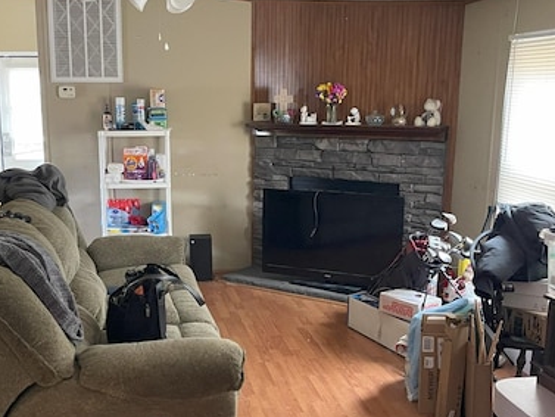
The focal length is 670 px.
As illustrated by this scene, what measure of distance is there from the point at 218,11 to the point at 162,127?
1073mm

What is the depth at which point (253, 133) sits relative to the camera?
227 inches

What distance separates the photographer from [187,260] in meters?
5.60

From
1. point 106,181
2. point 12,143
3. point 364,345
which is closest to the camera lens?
point 364,345

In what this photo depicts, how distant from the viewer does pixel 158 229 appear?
5300 mm

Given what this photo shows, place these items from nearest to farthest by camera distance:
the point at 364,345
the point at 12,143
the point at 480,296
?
the point at 480,296 → the point at 364,345 → the point at 12,143

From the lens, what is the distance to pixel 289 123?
5.65m

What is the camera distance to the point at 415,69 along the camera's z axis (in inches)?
227

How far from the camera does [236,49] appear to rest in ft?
18.5

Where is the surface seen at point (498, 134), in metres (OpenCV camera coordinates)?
(1.61, -0.53, 5.20)

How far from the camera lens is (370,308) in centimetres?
441

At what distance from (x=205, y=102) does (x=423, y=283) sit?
2377mm

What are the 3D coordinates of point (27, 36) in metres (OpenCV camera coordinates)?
(-2.44, -1.68, 6.47)

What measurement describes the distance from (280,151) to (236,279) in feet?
3.75

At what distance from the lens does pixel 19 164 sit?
6907mm

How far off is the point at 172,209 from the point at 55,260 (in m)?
2.90

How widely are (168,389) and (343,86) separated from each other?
387cm

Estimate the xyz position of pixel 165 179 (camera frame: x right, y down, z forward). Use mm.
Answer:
(-874, -230, 5217)

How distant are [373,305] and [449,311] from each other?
0.94m

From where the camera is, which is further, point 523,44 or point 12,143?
point 12,143

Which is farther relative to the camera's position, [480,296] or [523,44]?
[523,44]

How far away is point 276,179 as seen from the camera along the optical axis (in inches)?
228

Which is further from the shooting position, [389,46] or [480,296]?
[389,46]
